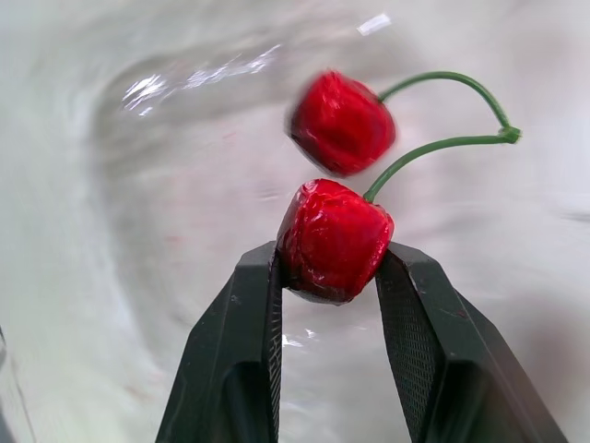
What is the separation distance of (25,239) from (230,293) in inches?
4.60

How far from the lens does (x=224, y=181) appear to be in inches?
5.56

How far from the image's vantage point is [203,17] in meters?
0.129

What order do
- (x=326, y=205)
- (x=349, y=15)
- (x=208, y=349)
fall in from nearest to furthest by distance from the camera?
(x=208, y=349), (x=326, y=205), (x=349, y=15)

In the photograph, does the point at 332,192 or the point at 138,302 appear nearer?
the point at 332,192

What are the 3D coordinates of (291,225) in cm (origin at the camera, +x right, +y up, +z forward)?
(-0.1, -0.1, 8.7)

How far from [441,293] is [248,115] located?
0.327ft

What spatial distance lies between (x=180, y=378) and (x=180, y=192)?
94 mm

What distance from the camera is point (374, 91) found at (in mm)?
134

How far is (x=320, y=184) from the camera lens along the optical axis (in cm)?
8.8

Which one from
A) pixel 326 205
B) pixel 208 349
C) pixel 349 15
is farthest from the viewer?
pixel 349 15

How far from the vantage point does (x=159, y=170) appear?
5.51 inches

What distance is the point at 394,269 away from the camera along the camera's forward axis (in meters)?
0.085

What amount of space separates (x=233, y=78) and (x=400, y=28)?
64 millimetres

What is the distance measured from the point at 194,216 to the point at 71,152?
53 mm

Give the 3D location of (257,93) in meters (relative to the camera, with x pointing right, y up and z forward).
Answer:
(-0.015, 0.048, 0.138)

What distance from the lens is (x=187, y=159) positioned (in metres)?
0.140

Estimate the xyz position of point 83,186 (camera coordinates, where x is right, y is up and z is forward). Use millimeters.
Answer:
(-83, 13, 140)

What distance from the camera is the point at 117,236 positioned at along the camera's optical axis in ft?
0.466

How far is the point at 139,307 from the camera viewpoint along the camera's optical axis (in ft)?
0.473

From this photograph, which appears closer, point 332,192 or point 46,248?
point 332,192

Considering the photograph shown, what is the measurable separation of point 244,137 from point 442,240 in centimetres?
8.4

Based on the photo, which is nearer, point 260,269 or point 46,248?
point 260,269
